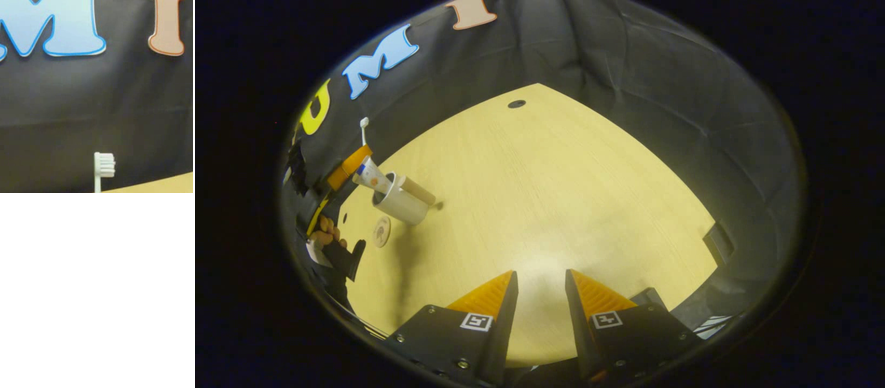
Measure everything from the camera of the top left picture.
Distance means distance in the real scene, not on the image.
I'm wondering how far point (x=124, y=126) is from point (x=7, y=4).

I get 53.8 centimetres.

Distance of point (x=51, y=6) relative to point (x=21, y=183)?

Best guess: 58.3 centimetres.

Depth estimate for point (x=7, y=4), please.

51.3 centimetres or so.

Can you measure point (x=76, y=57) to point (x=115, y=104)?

I'd say 18.2 centimetres.

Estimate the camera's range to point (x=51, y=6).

54.8 centimetres from the camera.

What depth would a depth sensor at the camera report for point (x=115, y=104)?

About 58.1 centimetres.

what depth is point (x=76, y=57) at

Looks like 57.0 centimetres.

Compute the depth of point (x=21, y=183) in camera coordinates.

Somewhere near 50.5 centimetres.

